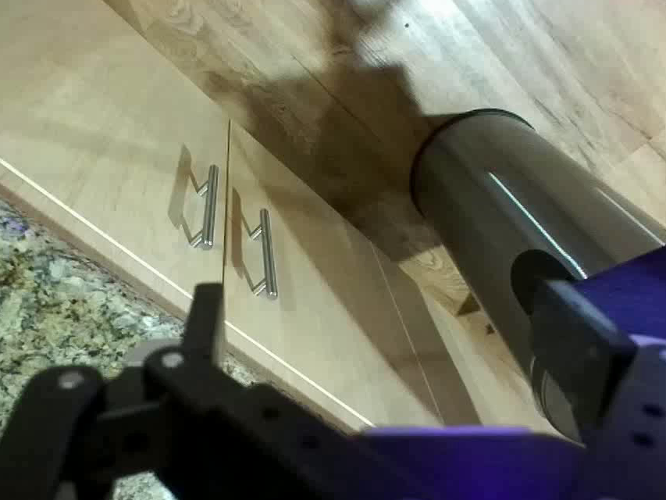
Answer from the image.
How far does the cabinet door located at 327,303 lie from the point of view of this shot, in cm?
I'd say 79.2cm.
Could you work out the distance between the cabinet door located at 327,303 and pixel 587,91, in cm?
Close to 84.0cm.
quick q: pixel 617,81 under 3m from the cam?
yes
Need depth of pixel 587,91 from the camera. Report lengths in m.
Pixel 587,91 sits about 1.280m away.
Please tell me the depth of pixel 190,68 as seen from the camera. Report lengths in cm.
I'd say 109.9cm.
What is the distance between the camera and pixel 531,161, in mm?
1028mm.
